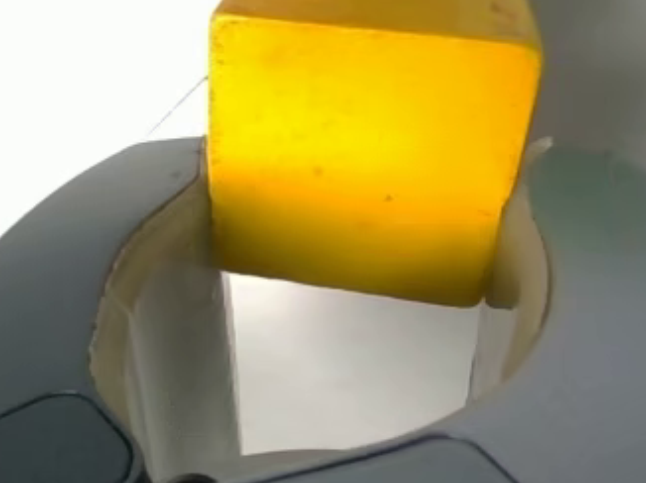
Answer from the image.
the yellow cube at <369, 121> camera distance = 3.8 inches
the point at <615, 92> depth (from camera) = 9.4 inches
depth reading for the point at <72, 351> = 3.0 inches
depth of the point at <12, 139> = 10.3 inches
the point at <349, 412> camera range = 12.2 inches
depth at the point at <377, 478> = 2.5 inches
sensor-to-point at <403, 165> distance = 3.9 inches
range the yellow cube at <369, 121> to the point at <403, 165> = 0.3 inches
